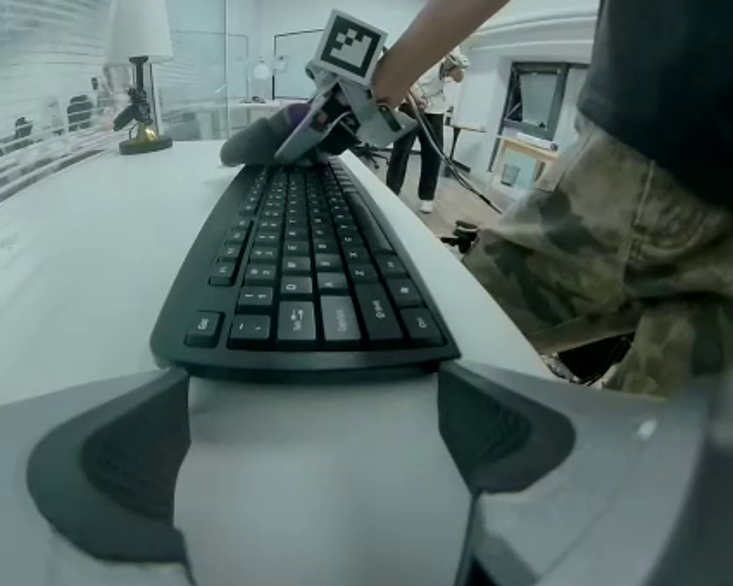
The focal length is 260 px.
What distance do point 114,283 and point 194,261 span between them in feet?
0.221

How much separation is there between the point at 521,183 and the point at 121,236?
3.426 meters

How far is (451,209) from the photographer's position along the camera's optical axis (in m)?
2.516

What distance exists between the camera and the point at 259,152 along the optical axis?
0.269 meters

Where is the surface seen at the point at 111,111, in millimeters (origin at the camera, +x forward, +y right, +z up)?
(369, -654, 453)

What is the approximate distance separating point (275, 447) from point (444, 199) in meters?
3.017

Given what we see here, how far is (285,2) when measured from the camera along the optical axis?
6.529ft

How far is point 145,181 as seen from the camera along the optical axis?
0.261 metres

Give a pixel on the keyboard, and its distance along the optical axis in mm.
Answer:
[306, 264], 143 mm

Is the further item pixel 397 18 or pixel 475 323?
pixel 397 18

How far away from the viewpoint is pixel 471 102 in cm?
312.3

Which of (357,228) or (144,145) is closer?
(357,228)

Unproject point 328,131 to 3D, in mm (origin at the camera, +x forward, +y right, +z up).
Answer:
(258, -39, 183)

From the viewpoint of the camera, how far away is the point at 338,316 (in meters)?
0.119

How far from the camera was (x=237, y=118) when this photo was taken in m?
1.731

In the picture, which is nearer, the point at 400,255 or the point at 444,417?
the point at 444,417

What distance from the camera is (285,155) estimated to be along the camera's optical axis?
0.272 m

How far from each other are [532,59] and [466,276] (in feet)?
13.128
